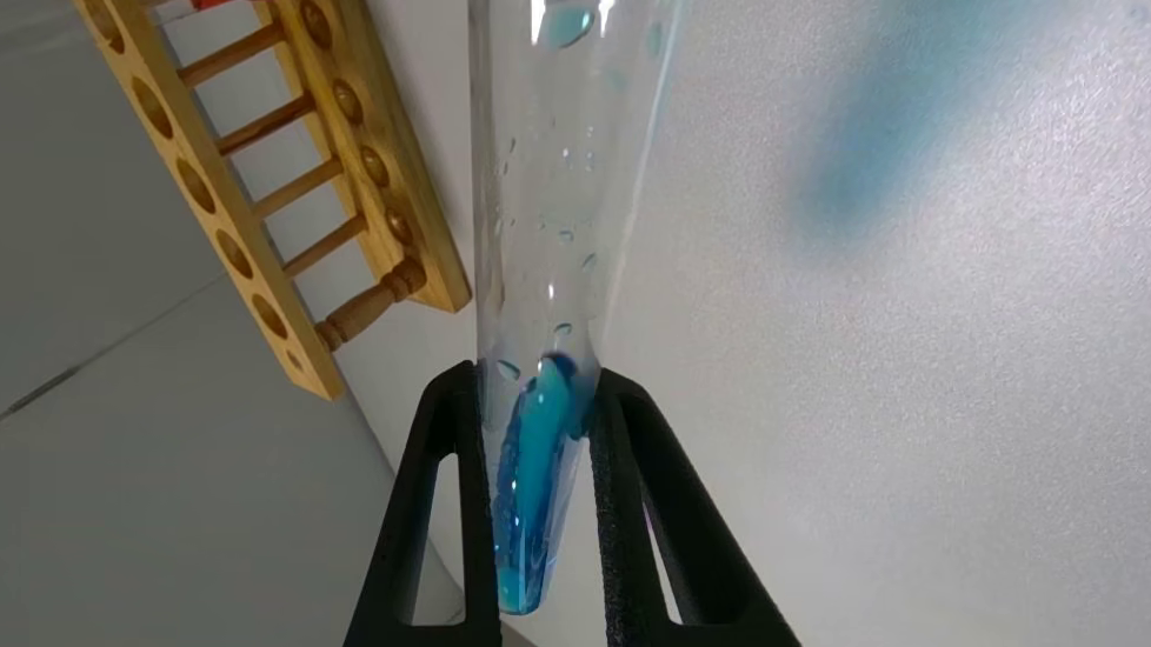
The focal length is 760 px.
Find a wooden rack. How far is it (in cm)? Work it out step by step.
Position in the image: (394, 184)
Edges: (189, 208), (397, 90)
Size in the image = √((397 - 189)² + (208 - 90)²) = 239 px
True size ≈ 9.4 cm
Distance from the camera = focal length × true size / size in the image = 760 × 9.4 / 239 = 29.9 cm
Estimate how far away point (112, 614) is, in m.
0.55
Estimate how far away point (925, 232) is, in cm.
18.1
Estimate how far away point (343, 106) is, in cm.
31.9
